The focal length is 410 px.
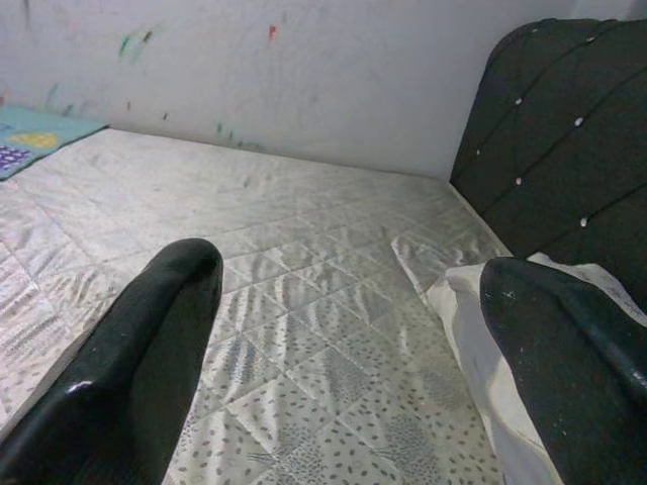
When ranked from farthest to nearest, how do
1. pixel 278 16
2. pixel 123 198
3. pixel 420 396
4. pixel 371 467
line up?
pixel 278 16 > pixel 123 198 > pixel 420 396 > pixel 371 467

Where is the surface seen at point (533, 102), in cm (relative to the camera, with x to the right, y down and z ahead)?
(51.3, -35.8, 104.3)

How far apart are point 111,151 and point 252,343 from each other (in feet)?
2.73

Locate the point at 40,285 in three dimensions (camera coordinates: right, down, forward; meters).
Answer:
(-0.446, 0.064, 0.634)

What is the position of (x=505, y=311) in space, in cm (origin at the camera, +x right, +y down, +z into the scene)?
(3.9, 1.5, 9.2)

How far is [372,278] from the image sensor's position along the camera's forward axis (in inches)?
33.04

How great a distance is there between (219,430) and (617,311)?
1.613ft

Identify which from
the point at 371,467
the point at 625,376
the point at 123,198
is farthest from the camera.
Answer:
the point at 123,198

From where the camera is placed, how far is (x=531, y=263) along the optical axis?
0.09 meters

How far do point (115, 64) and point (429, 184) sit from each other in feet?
3.49

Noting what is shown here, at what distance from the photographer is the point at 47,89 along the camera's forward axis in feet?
4.16

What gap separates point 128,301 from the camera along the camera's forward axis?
7.1 centimetres

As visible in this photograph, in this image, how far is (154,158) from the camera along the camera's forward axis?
3.819ft

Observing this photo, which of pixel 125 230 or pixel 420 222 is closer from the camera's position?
pixel 125 230

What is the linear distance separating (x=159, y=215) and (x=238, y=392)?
1.653ft

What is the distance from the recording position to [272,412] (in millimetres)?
516

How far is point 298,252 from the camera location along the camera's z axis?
0.87m

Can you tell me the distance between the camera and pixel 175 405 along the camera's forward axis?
7.6 cm

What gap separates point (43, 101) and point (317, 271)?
1.11 metres

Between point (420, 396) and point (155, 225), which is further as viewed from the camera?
point (155, 225)

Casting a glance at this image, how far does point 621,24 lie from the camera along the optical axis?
87.6 cm

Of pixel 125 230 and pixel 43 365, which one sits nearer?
pixel 43 365

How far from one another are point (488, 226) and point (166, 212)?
849 millimetres
